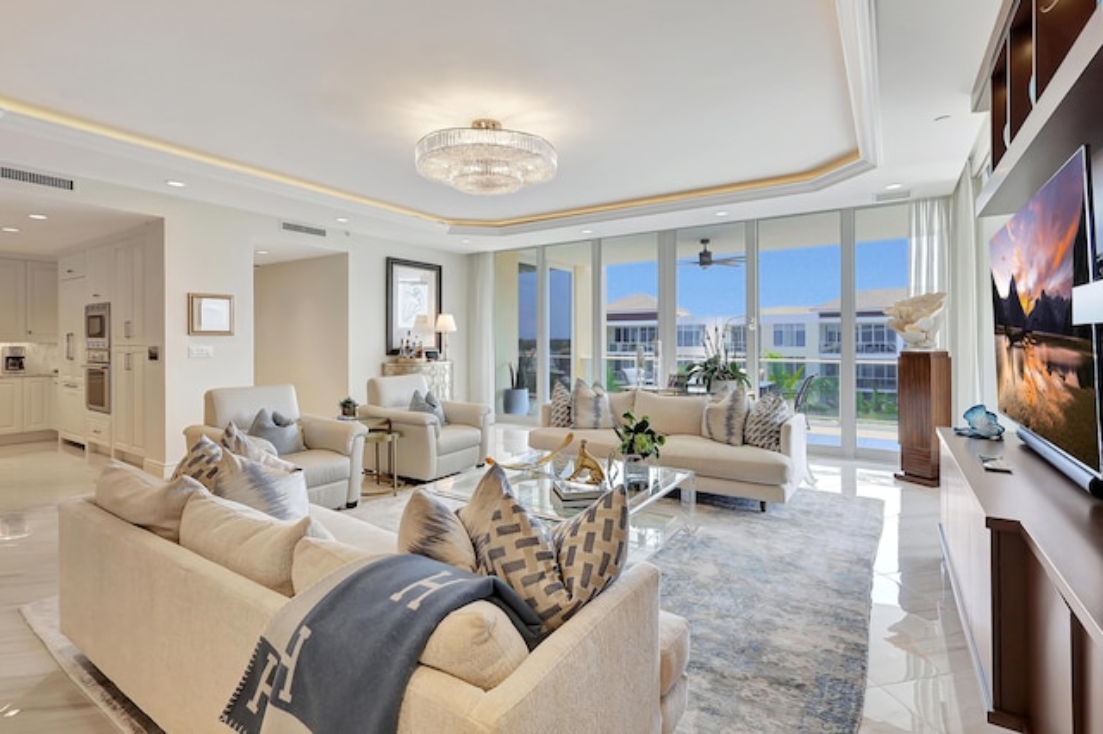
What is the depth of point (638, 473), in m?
3.51
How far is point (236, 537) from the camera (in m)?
1.48
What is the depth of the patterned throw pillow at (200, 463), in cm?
202.8
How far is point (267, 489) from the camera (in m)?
1.93
